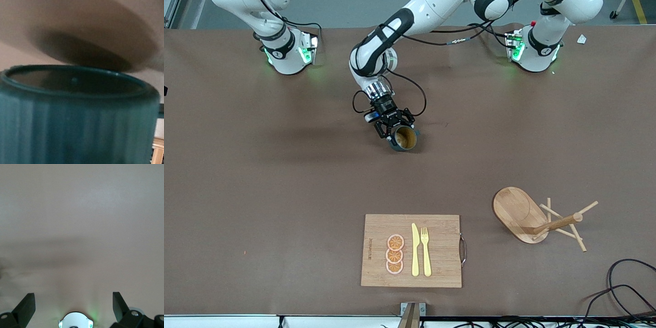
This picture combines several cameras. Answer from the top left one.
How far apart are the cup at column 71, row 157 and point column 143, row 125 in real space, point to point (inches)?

About 1.2 in.

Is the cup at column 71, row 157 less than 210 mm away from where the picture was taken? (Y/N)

Y.

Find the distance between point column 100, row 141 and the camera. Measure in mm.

Somewhere near 92 mm.

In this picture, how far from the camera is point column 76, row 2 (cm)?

Point column 76, row 2 sits about 9.4 cm away.

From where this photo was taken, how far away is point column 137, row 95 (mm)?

The camera is 101 mm from point column 137, row 95.

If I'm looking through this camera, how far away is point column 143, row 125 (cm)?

I'd say 10.1 cm.

